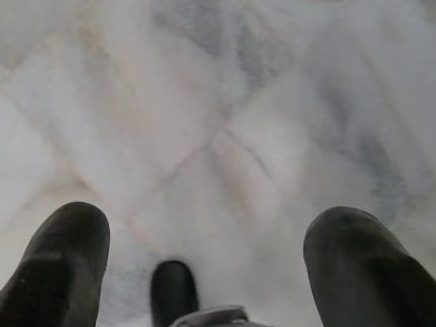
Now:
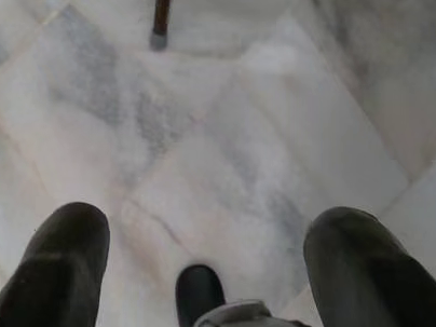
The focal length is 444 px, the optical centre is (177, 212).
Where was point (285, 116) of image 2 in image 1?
[381, 61]
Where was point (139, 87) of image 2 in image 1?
[242, 20]
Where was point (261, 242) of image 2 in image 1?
[349, 182]
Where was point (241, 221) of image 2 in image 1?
[331, 160]
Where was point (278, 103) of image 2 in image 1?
[376, 48]
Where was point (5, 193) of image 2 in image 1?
[102, 113]
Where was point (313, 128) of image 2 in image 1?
[407, 76]
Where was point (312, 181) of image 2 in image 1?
[402, 127]
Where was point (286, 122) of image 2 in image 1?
[382, 67]
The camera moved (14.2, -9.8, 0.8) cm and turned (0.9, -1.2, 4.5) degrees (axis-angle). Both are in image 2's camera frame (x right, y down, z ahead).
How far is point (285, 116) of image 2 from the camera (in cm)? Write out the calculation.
Same point in image 1: (381, 61)
Lens distortion: small
With the camera's turn undone = (381, 61) rotated by (-0.9, 1.2, -4.5) degrees = (379, 51)
Shift in x = 379 - 285 = 94 px
Pixels from centre = 379 - 177 = 202 px
Depth = (focal length * move right - pixels from centre * move ahead) / shift = (444 * 14.2 - 202 * 0.8) / 94 = (6304.8 - 161.6) / 94 = 6143.2 / 94 = 65.4 cm
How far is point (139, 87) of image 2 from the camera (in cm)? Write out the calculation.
Same point in image 1: (242, 20)
Lens distortion: small
With the camera's turn undone = (242, 20) rotated by (-0.9, 1.2, -4.5) degrees = (236, 23)
Shift in x = 236 - 139 = 97 px
Pixels from centre = 236 - 177 = 59 px
Depth = (focal length * move right - pixels from centre * move ahead) / shift = (444 * 14.2 - 59 * 0.8) / 97 = (6304.8 - 47.2) / 97 = 6257.6 / 97 = 64.5 cm
